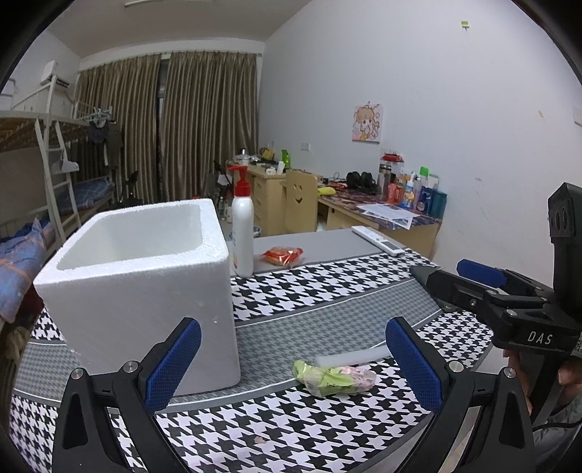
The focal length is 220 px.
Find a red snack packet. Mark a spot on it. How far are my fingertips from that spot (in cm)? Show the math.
Where the fingertips would meet: pixel (292, 312), depth ≈ 13.1 cm
Red snack packet: pixel (282, 257), depth ≈ 45.3 cm
Forward = object depth - fingertip depth = 45.3 - 13.1 = 32.2 cm
Right of the fingertips ≈ -2.2 cm
Down from the fingertips ≈ -2.8 cm
Total distance = √(forward² + right² + down²) = √(32.2² + (-2.2)² + (-2.8)²) = 32.4 cm
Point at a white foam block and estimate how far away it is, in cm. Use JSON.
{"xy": [136, 270], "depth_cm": 11.7}
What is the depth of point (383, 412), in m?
0.18
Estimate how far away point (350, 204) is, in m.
1.02
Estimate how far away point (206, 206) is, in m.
0.25
